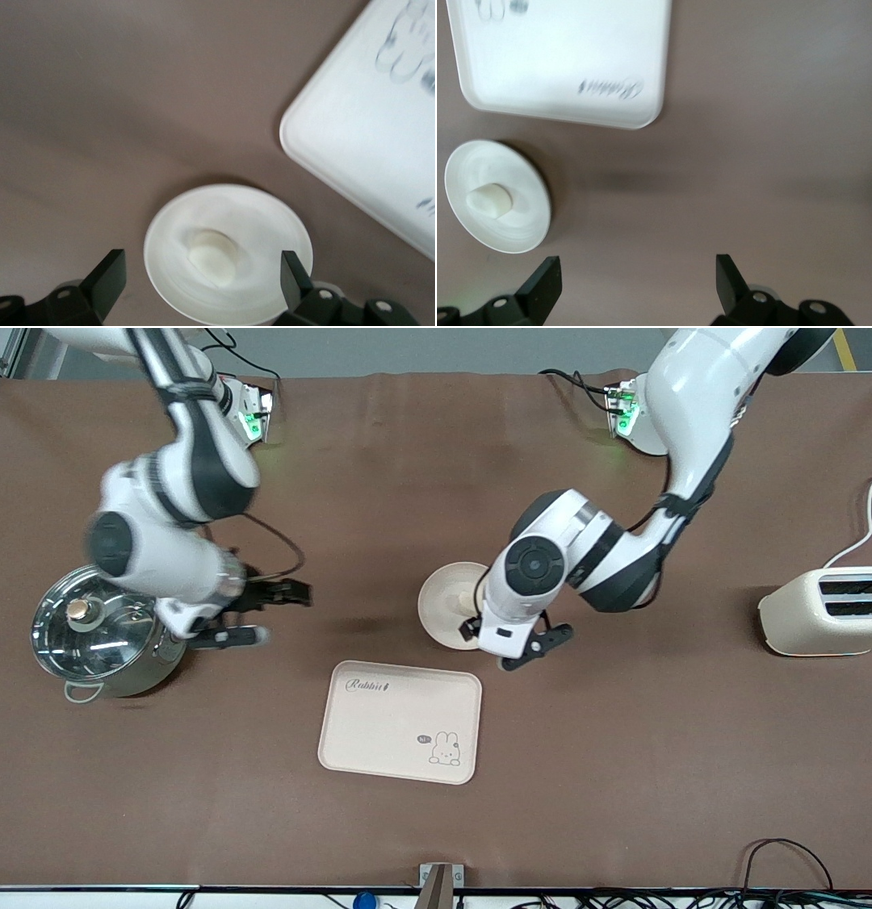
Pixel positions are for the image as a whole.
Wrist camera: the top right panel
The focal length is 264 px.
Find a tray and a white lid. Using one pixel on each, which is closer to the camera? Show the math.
Tray: pixel (566, 54), depth: about 34.0 cm
White lid: pixel (490, 199), depth: about 39.7 cm
Depths: 34.0 < 39.7
Closer to the camera: tray
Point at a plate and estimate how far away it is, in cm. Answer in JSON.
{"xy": [522, 231], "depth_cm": 43.3}
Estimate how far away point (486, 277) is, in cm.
51.7
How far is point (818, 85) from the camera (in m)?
0.285
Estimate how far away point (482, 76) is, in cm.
37.9
